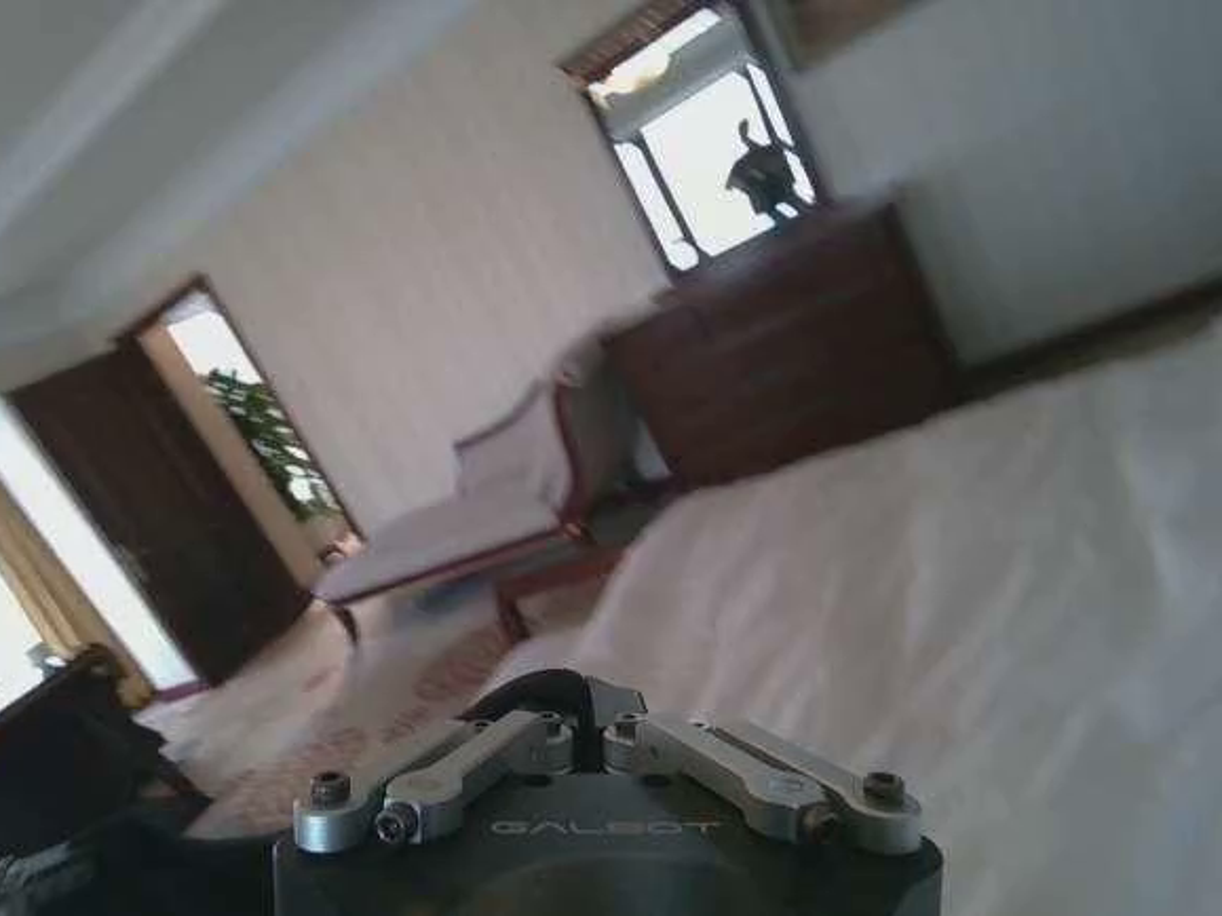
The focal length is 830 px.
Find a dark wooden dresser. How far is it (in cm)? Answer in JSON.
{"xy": [807, 347], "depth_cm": 297.3}
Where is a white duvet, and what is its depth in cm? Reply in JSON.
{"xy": [965, 602], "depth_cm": 102.3}
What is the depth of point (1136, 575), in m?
0.913
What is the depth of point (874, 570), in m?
1.189
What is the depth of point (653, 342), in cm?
319.5
